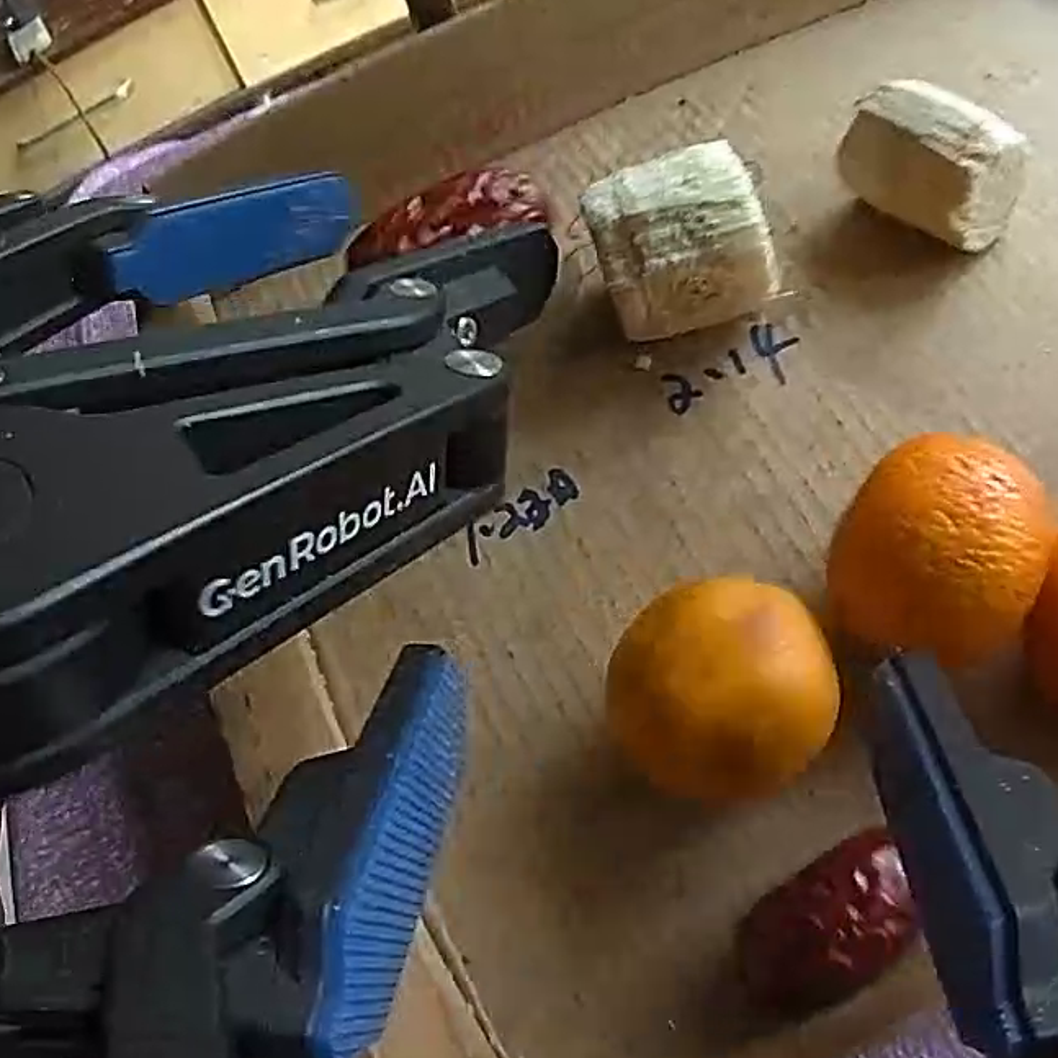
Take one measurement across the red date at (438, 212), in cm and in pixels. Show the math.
Actual span ~ 3.7 cm
Edge pixels: (360, 230), (542, 190)
Span in the image = sqrt((542 - 360)**2 + (230 - 190)**2) = 186 px
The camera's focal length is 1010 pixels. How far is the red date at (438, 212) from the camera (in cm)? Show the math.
Distance from the camera = focal length * actual span / span in the image = 1010 * 3.7 / 186 = 20.1 cm
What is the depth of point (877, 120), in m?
0.189
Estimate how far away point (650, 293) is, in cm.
17.4
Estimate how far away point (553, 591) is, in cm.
16.7
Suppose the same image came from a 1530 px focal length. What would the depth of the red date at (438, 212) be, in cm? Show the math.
Distance from the camera = focal length * actual span / span in the image = 1530 * 3.7 / 186 = 30.4 cm
